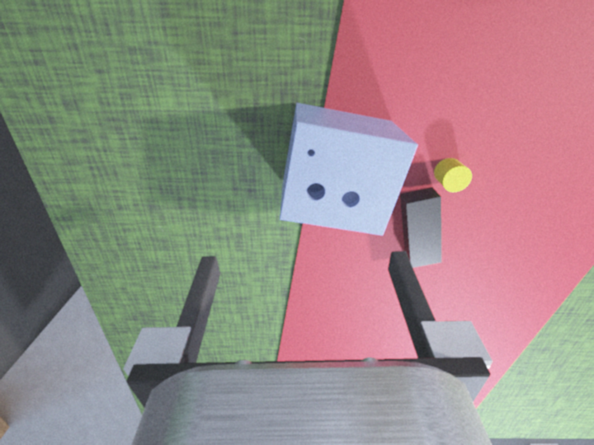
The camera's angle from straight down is 31 degrees.
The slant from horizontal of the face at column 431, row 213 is 0 degrees.
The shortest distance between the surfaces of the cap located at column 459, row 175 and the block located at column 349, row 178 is 0.042 m.
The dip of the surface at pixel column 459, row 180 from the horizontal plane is 0 degrees.
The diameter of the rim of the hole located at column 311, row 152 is 0.004 m.
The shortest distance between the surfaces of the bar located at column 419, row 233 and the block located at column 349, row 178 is 0.024 m.
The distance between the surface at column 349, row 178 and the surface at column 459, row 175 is 0.089 m.
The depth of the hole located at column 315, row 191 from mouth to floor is 0.011 m.
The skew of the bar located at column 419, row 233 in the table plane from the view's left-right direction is 76 degrees.
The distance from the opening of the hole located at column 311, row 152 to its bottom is 0.004 m.
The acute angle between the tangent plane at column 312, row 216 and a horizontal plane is 0 degrees.
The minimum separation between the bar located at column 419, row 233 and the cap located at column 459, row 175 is 0.006 m.
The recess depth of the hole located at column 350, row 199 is 0.005 m.
